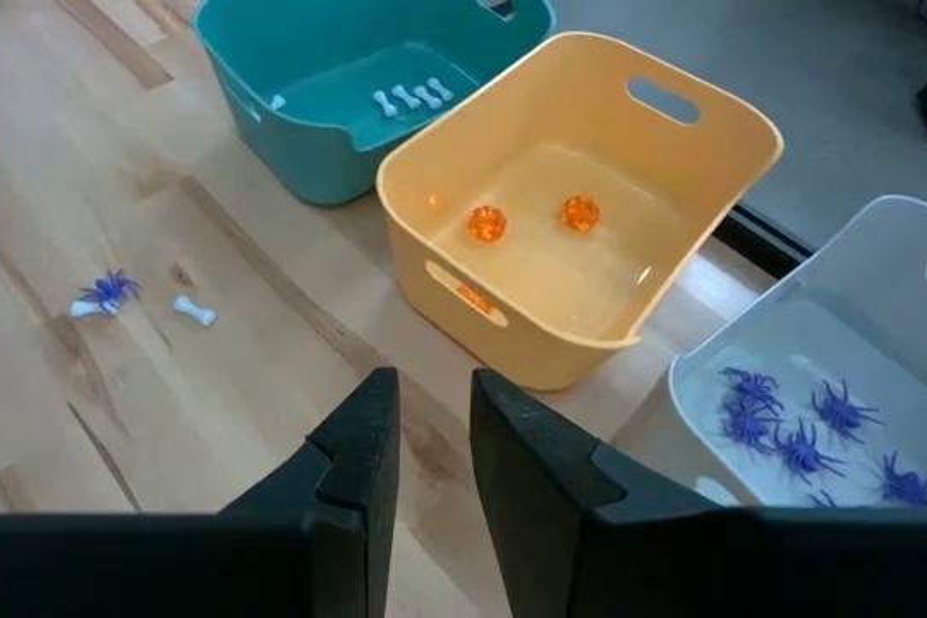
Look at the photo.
Relative to the orange bin at (599, 129), is the gripper on the right or the left in this photo? Answer: Left.
With respect to the picture, does the bone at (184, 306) head down or up to reach the spider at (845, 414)? Answer: Down.
To reach the spider, does the orange bin at (599, 129) need to go left or right, judging by the image? Answer: Right.
Camera directions only: what left/right, up/down and forward/back move takes the orange bin at (599, 129) to the teal bin at (311, 54)? (in meters) Answer: Left 0.197 metres, up 0.068 metres and forward 0.038 metres.
